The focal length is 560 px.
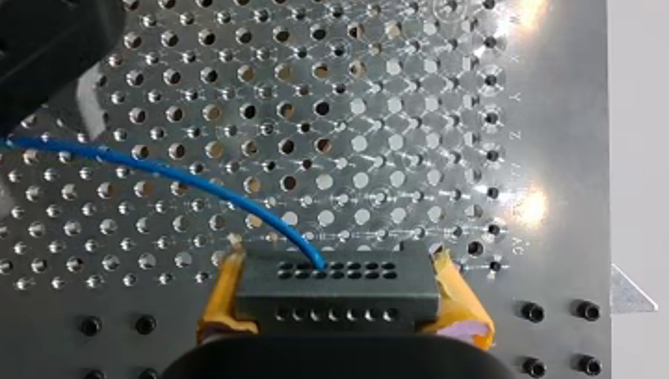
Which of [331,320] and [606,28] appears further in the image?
[606,28]

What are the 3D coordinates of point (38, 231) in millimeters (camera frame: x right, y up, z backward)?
(-165, -23, -310)

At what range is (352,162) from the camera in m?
0.30

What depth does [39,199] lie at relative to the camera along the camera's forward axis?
30.7 centimetres

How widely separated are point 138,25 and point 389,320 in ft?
0.83

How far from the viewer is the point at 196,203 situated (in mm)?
306

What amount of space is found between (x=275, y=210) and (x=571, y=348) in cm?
17.7

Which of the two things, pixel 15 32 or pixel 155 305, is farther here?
pixel 155 305

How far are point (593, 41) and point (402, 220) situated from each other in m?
0.14

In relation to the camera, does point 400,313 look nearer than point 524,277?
Yes

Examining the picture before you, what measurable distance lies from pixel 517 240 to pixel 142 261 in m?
0.21

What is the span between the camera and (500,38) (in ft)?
0.98

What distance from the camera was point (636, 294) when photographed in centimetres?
32.1

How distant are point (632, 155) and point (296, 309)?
27.8cm

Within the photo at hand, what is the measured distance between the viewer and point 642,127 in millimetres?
318

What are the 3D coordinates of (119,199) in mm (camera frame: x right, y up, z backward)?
(-118, -6, -306)

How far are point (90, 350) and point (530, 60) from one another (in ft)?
0.94

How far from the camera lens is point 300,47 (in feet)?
0.99

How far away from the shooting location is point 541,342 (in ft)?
1.00

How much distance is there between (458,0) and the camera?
0.30 metres

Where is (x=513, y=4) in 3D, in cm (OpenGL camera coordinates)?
(9.4, 9.7, -29.9)
